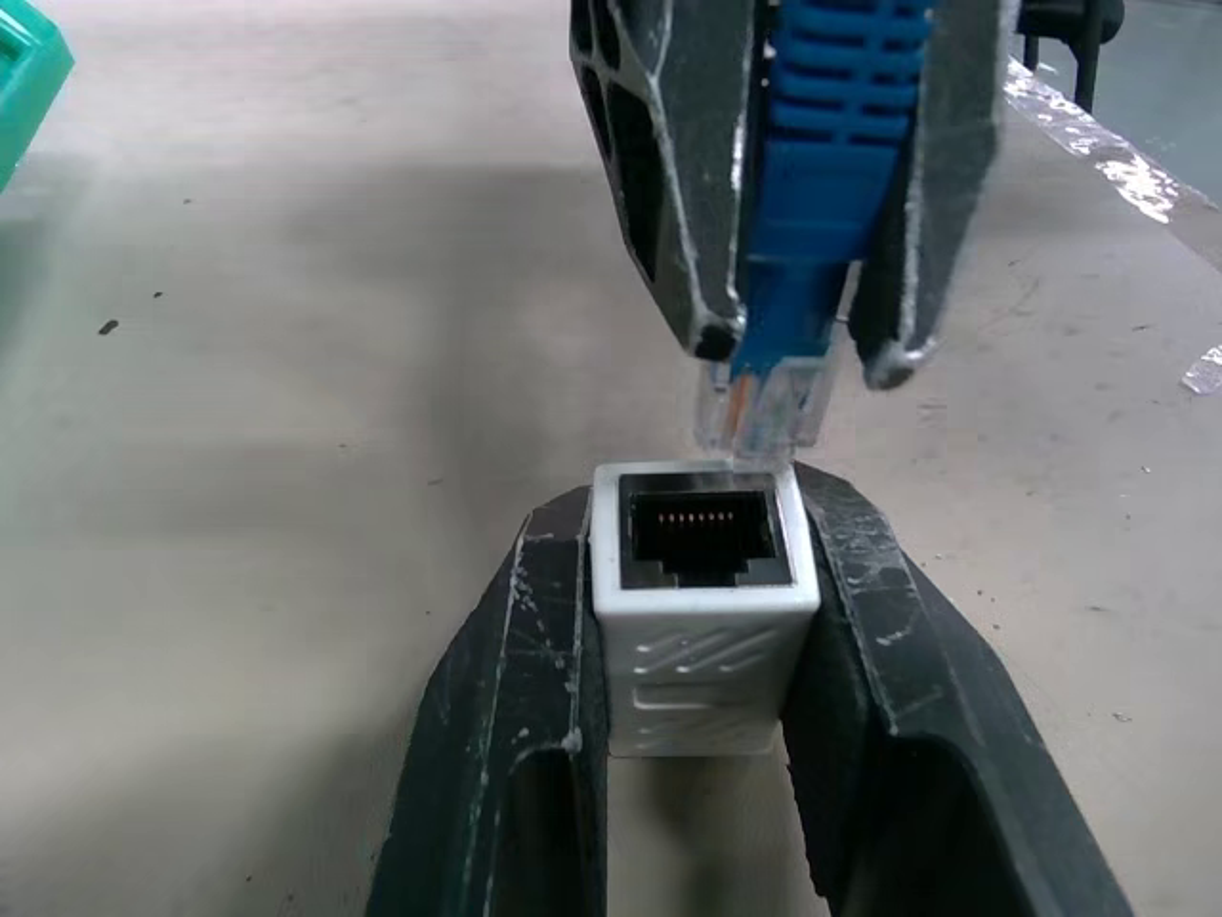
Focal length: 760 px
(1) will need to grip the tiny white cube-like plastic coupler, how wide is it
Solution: About 2.1 centimeters.
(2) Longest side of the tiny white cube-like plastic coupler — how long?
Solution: Probably 3.2 centimeters.
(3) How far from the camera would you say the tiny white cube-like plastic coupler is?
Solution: 6.9 centimeters, roughly.
